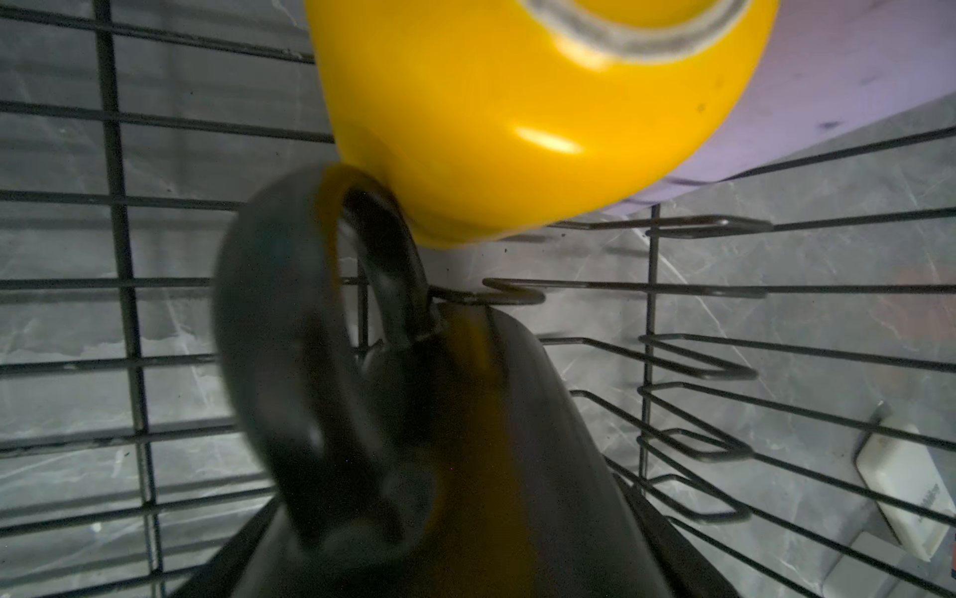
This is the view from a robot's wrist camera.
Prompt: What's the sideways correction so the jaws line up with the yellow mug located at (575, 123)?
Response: My estimate is 1.6 cm to the right.

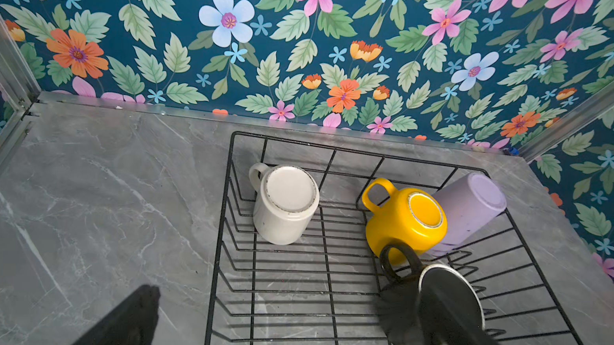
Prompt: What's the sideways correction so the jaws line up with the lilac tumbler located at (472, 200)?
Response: My estimate is 26.0 cm to the right.

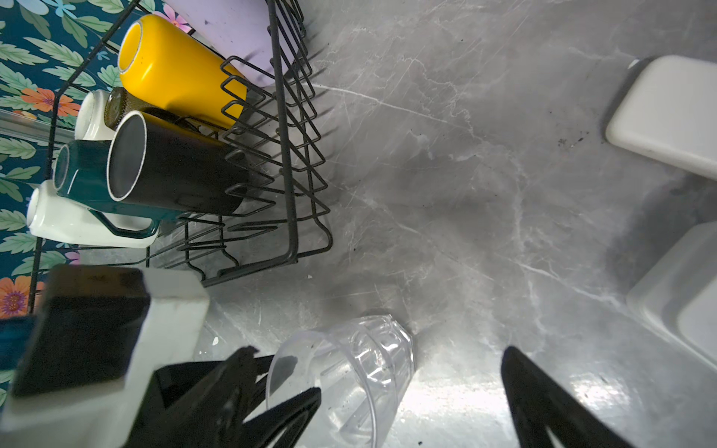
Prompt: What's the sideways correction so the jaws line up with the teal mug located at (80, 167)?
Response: My estimate is 29.1 cm to the left.

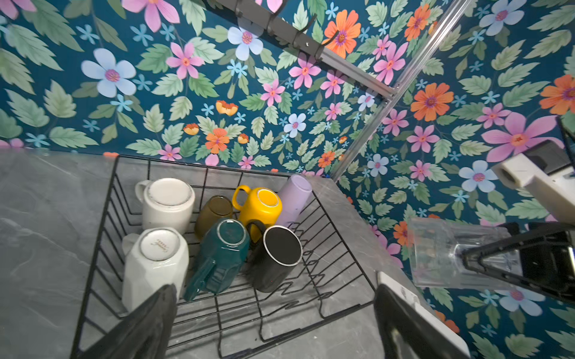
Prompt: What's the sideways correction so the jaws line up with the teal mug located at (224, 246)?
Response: My estimate is 7.3 cm to the left.

